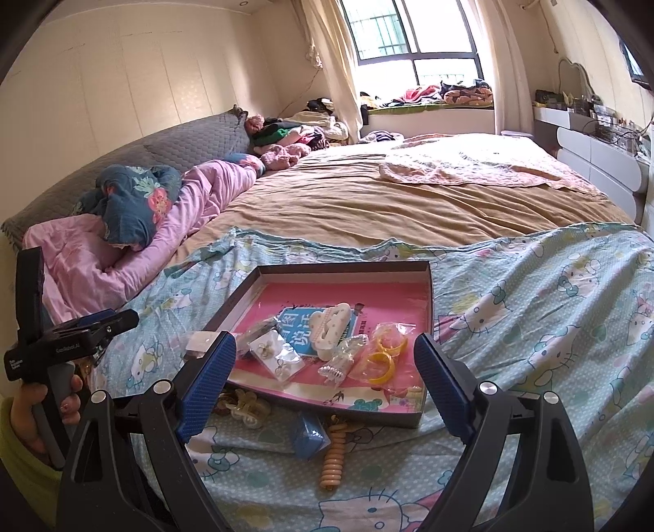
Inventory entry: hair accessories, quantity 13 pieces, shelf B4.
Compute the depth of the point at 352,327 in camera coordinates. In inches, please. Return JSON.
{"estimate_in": 12.7}

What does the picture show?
A wide-angle view of a bedroom shows black gripper jaws in front of a bed with an open pink-lined box of small items on a patterned blue cloth.

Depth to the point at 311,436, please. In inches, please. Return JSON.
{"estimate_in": 7.1}

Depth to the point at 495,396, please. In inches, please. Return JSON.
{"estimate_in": 2.5}

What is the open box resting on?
The open box is resting on a light blue patterned cloth spread over the bed.

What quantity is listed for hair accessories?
The listed quantity is 13 pieces.

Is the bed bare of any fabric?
No, it is covered with fabric.

